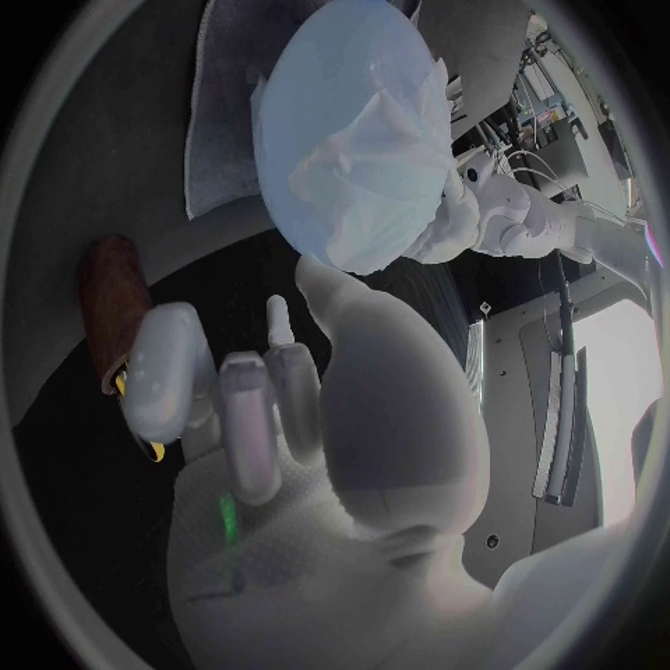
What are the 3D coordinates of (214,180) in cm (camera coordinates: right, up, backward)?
(-13.2, 14.0, -16.3)

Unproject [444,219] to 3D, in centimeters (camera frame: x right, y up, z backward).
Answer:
(16.6, 13.3, -22.4)

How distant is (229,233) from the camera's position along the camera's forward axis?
0.898ft

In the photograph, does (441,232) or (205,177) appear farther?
(441,232)

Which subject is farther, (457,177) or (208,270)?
(208,270)

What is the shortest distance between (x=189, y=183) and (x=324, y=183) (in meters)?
0.164

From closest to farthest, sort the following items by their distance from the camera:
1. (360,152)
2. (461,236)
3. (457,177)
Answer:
(360,152)
(457,177)
(461,236)

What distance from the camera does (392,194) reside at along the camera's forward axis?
103 millimetres

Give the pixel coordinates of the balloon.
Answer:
[349, 140]

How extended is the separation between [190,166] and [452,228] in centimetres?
33.1

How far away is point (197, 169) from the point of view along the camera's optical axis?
0.138 metres

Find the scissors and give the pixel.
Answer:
[158,452]

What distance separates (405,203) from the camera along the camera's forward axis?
109 millimetres

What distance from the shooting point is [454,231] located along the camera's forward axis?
222 millimetres

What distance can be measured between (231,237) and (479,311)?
3158mm

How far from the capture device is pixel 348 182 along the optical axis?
0.316 feet

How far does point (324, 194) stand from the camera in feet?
0.346

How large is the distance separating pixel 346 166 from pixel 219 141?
0.499ft

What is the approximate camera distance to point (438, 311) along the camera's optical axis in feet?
5.412

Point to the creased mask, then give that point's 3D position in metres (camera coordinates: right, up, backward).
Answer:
(367, 152), at (0.021, 0.079, -0.083)
